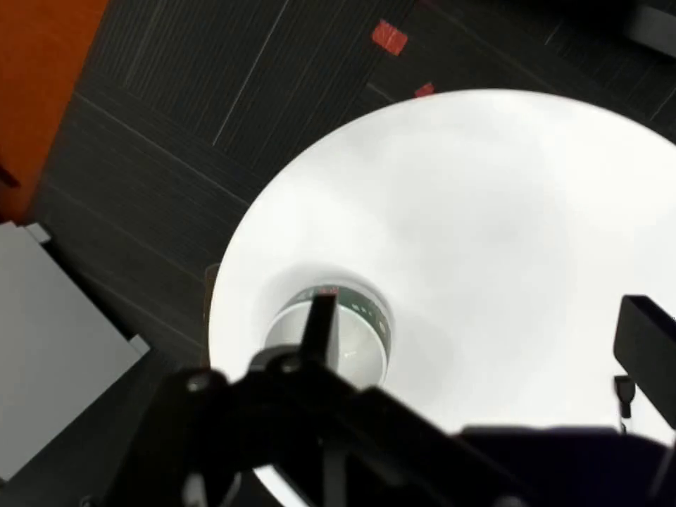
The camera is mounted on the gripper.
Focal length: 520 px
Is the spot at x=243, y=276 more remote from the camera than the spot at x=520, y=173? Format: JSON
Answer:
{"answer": true}
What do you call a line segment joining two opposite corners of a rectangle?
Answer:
a diagonal
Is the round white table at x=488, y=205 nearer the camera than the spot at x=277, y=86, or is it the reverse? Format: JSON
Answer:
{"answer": "round white table at x=488, y=205"}
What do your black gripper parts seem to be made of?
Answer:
plastic or metal
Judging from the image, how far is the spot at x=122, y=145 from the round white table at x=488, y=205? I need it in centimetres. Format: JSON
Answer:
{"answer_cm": 100.5}
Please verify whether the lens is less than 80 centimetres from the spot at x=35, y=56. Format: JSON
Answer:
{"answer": false}
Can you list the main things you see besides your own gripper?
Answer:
round white table, cup, dark floor, red patches, grey panel
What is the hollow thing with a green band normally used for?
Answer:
holding a drink
